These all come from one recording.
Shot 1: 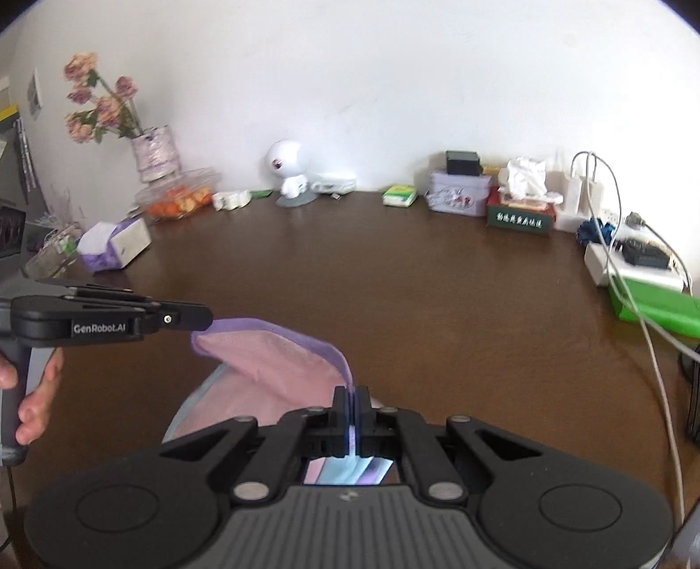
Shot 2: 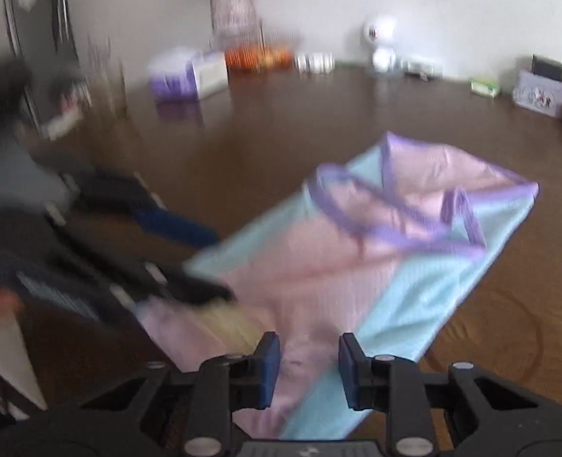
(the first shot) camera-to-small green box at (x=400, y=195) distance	578 mm
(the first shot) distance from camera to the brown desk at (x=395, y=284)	379 mm
